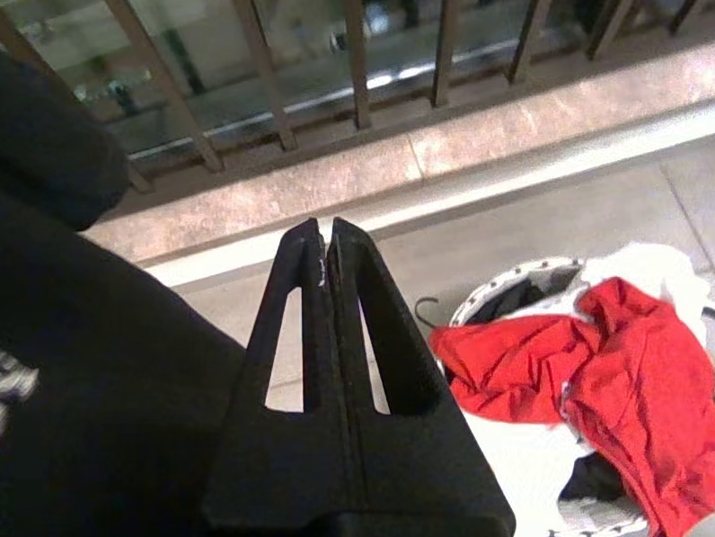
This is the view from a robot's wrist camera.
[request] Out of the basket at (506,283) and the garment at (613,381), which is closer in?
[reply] garment
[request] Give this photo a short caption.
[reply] Gripper near a laundry basket
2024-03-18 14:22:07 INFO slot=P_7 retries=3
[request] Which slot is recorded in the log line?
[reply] P_7
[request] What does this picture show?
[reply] A black gripper points over a tiled floor beside a railing, with a basket of red, white and black laundry to the right.
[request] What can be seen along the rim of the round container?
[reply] The pale rim has a row of small dark holes or spots.
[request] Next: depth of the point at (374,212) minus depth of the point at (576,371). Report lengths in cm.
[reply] 36.0
